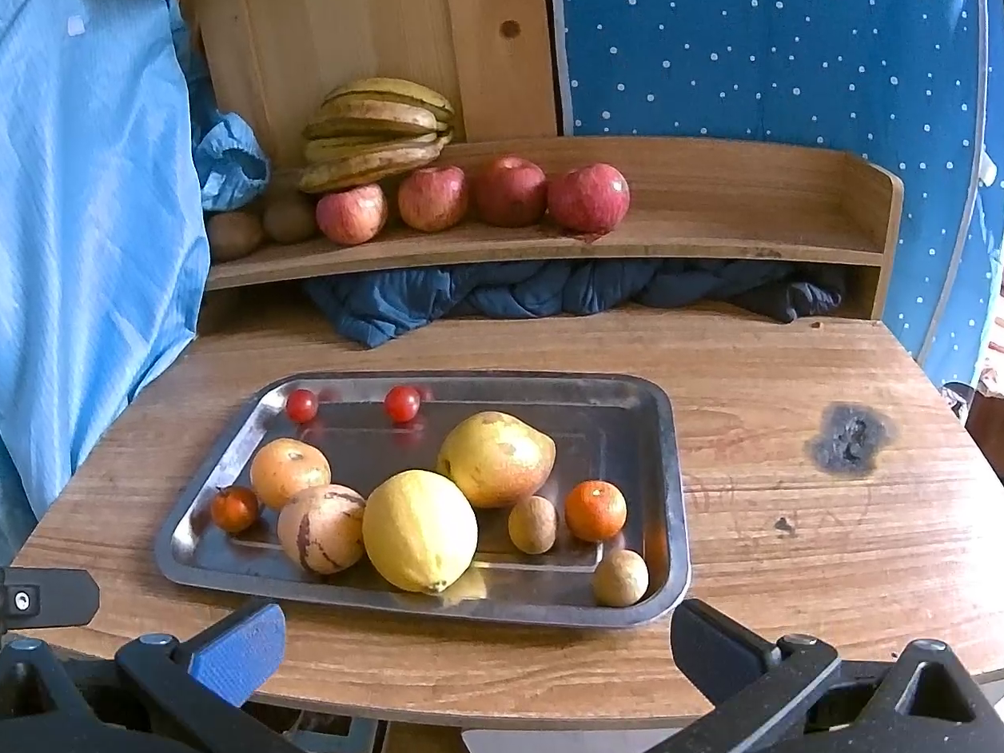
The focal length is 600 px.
To avoid crossing, the arm entering from the image's right edge should take which object, the pear or the streaked round fruit at <321, 527>?
=> the pear
Which side edge, right or left, would the streaked round fruit at <321, 527> leave the frame through if it took the longest horizontal path out?
=> right
Would a gripper nudging the steel tray at <667, 470> straight to the image's closest side edge push it right or left?
=> right
